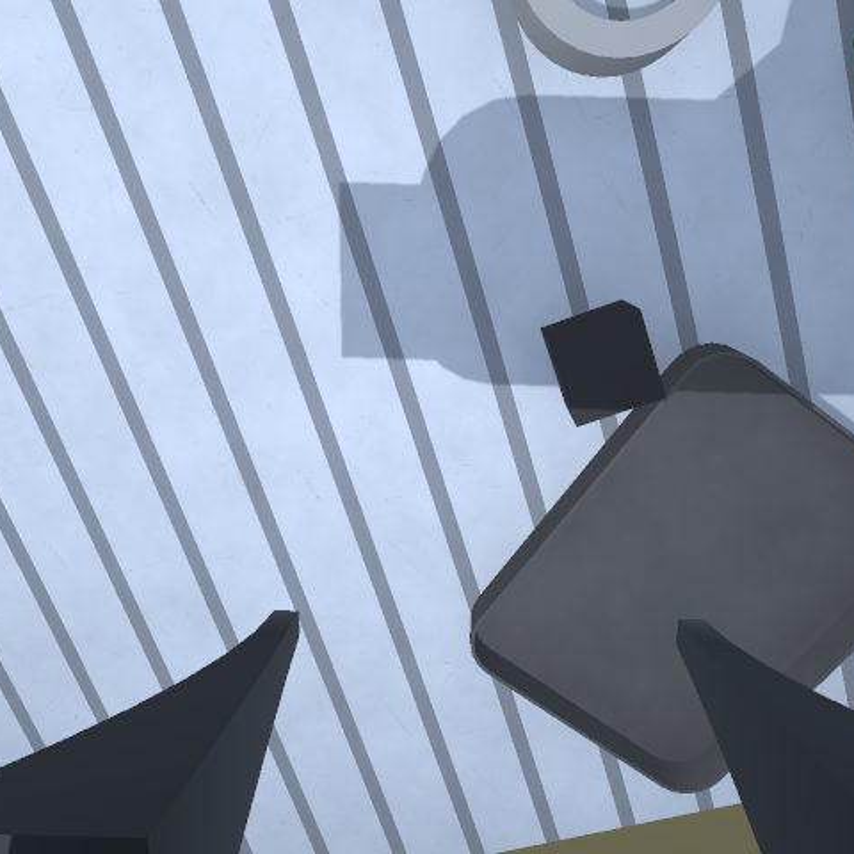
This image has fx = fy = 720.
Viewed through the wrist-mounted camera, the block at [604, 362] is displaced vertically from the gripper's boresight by 13 millimetres up.
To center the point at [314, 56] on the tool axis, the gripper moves 82 millimetres left and 174 millimetres up.
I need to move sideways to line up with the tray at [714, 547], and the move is 163 millimetres right.
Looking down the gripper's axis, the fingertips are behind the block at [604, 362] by 246 millimetres.
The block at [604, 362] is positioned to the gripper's right.
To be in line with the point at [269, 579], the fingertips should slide 129 millimetres left.
